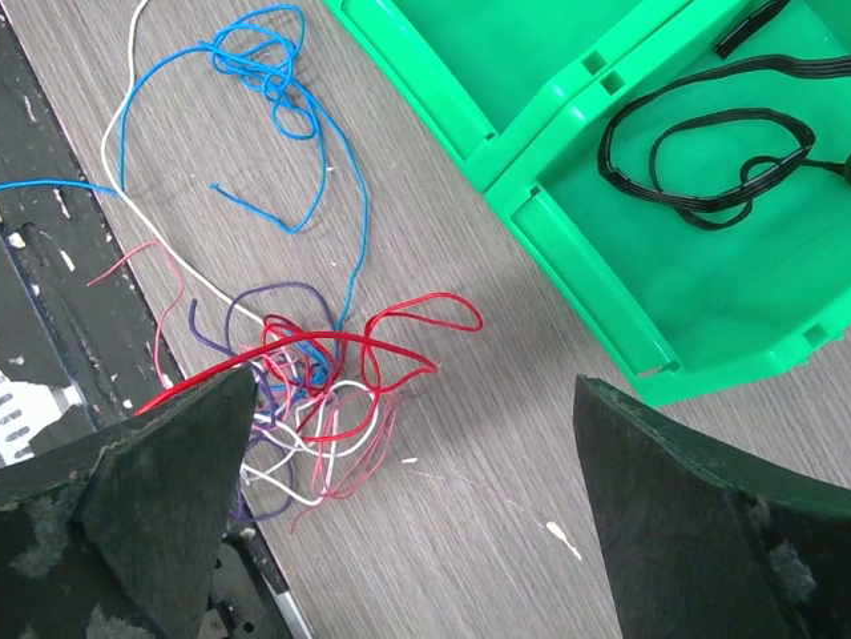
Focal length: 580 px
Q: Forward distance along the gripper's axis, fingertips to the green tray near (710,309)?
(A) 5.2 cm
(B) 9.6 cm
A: B
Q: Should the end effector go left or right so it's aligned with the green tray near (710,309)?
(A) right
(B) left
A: A
